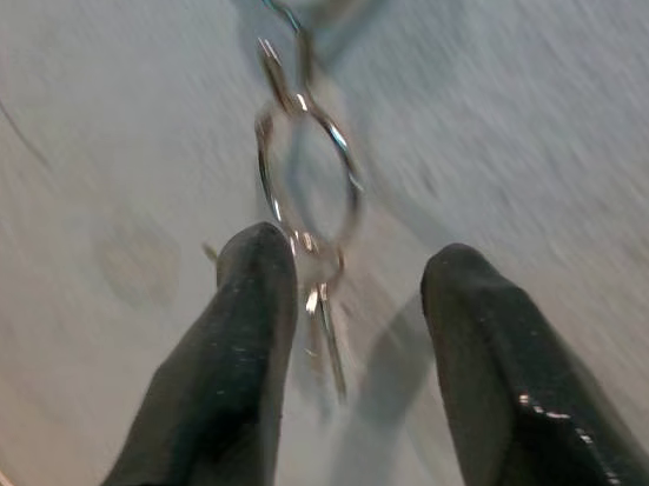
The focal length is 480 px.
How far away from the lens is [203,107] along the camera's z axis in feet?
0.506

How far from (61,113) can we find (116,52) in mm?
59

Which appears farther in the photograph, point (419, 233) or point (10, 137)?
point (10, 137)

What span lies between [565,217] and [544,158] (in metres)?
0.013

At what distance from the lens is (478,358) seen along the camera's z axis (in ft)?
0.227

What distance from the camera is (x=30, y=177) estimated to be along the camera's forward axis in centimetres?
26.0

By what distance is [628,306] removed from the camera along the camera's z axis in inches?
3.98

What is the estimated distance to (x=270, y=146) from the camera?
141 millimetres

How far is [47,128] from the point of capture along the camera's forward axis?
0.226 m

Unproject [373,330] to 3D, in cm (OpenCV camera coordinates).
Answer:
(1.5, 2.6, 14.2)

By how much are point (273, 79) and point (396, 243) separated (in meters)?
0.056

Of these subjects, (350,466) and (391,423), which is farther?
(350,466)

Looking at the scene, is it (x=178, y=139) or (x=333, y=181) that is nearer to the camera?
(x=333, y=181)

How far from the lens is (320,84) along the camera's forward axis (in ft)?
0.402

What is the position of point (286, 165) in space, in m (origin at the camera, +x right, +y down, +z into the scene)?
(-0.011, -0.023, 0.140)

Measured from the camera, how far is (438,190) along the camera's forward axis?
11.5 cm

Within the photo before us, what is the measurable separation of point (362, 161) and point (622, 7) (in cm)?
6.2

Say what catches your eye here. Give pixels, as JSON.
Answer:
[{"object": "silver ring", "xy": [305, 179]}]
